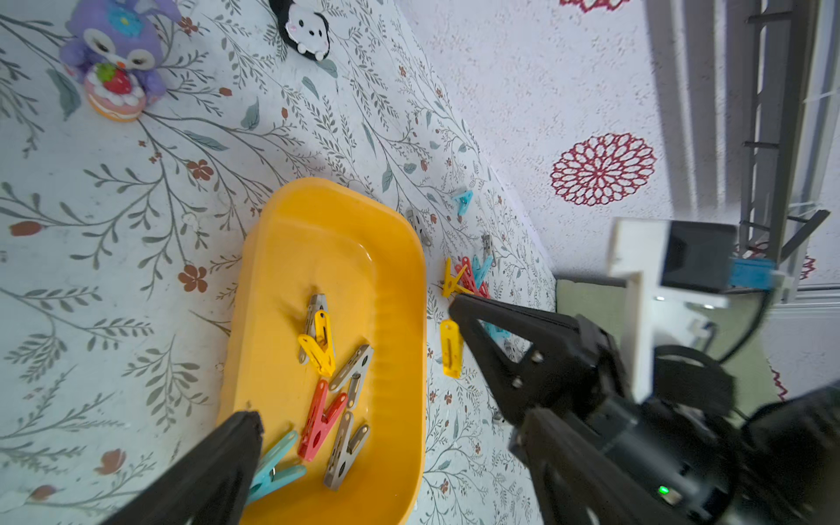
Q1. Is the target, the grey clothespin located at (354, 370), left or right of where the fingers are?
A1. left

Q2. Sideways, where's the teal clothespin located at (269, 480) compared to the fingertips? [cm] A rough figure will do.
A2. 9 cm left

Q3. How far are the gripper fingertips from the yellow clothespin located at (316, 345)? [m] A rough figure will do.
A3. about 0.15 m

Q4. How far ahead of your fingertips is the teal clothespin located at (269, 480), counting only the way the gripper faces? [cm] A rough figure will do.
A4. about 6 cm

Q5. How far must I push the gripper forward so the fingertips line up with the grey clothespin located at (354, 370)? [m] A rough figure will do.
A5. about 0.14 m

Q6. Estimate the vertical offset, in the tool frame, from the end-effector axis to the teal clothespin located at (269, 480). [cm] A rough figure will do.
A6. 14 cm down

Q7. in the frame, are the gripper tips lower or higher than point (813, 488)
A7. higher

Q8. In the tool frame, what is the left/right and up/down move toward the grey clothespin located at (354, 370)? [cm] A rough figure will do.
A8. 4 cm left, 12 cm down

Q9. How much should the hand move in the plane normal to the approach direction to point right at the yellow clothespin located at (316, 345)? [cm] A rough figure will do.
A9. 6 cm left, 7 cm down

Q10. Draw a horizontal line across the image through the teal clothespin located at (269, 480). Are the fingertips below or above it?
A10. above

